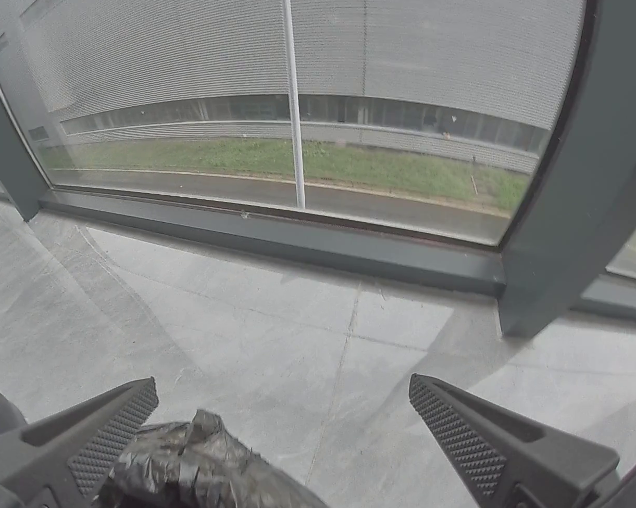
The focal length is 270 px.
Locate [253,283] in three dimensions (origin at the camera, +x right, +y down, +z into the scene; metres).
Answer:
(-0.113, 0.054, 0.469)

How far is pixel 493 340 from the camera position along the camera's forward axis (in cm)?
39.4

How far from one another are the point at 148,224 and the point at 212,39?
0.420 meters

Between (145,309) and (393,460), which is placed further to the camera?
(145,309)

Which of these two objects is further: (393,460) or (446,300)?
(446,300)

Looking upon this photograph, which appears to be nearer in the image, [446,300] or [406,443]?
[406,443]

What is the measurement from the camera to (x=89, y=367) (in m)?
0.345

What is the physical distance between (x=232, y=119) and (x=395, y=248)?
0.357 m

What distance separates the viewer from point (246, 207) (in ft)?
1.743

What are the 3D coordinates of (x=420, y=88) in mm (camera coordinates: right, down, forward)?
(143, -218, 322)

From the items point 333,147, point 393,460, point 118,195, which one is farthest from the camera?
point 118,195

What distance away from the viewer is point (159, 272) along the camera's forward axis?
484 mm

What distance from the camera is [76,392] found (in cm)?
31.4

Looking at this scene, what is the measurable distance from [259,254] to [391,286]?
250 millimetres

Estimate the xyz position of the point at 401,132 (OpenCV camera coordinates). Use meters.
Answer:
(0.126, -0.175, 0.374)

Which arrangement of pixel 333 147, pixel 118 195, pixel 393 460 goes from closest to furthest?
pixel 393 460 < pixel 333 147 < pixel 118 195

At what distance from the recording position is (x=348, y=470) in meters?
0.288

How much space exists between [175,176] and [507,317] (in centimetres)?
69.8

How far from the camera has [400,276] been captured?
458 millimetres

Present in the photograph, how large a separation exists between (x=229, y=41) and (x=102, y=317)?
53.7cm

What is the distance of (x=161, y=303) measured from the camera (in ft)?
1.440

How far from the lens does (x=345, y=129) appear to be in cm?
39.1

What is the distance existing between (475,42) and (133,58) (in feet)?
1.799
